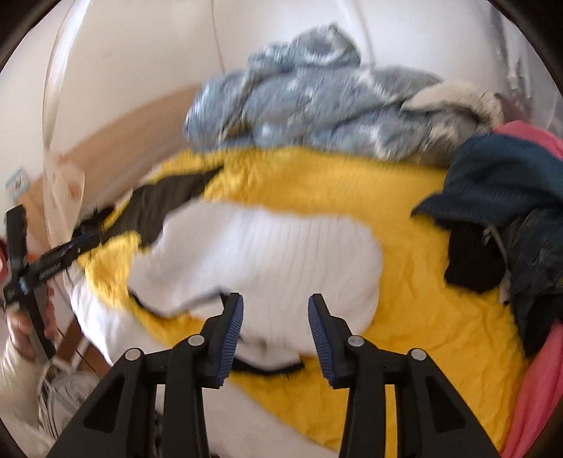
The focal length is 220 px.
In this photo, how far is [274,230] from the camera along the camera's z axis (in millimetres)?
313

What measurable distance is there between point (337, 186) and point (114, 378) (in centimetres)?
46.3

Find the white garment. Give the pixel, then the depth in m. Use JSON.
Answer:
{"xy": [267, 247], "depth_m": 0.301}

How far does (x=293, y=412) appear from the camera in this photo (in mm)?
157

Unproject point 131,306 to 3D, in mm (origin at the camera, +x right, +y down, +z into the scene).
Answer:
(-238, 105, 291)

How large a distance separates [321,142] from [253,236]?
14.99 inches

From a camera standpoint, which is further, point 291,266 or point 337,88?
point 337,88

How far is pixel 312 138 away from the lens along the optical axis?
0.555 m

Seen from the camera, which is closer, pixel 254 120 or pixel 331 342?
pixel 331 342

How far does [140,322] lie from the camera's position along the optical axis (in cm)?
28.6

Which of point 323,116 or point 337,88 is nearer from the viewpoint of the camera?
point 337,88

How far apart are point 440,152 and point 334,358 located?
0.527m

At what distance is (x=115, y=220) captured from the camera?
1.949 feet

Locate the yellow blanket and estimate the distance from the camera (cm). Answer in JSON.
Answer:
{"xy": [352, 183], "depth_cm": 43.4}

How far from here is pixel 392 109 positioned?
447 mm

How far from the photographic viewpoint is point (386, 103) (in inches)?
16.52

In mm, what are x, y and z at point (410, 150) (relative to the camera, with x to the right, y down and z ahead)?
(314, -215, 397)

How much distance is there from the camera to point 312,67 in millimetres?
480

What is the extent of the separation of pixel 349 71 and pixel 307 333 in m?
0.583
